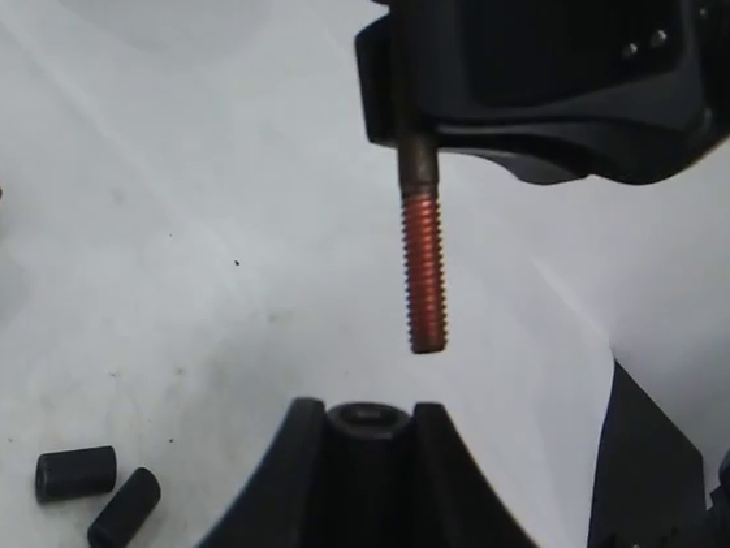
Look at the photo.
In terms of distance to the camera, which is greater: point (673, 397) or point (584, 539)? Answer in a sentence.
That's point (673, 397).
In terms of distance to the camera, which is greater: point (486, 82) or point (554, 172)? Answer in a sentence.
That's point (554, 172).
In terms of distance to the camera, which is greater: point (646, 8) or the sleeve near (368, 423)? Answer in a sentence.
That's point (646, 8).
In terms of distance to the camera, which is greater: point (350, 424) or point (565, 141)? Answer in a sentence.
That's point (565, 141).
